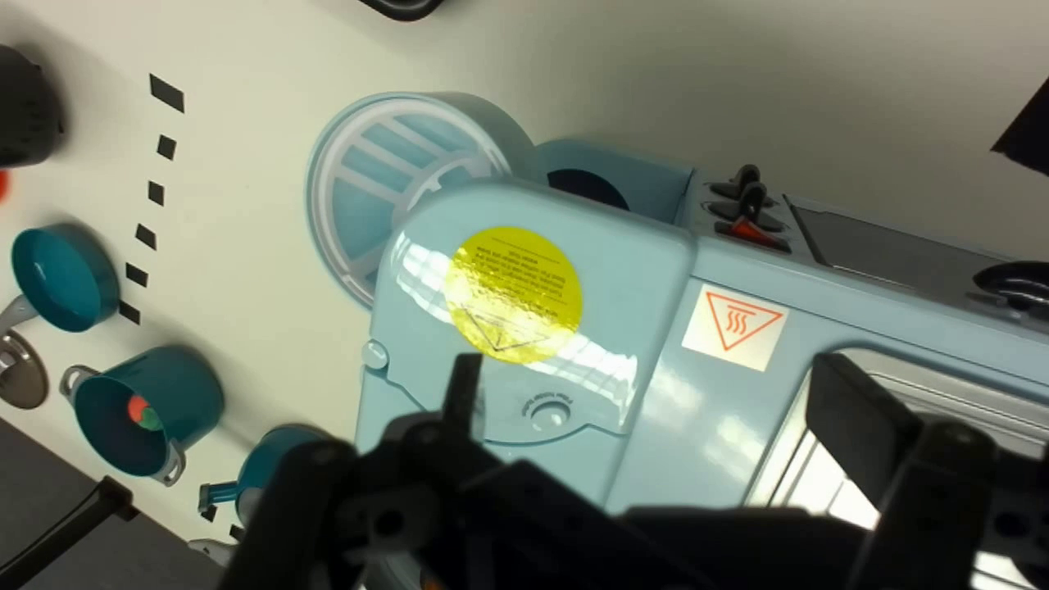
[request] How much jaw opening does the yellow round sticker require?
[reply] 6.5 cm
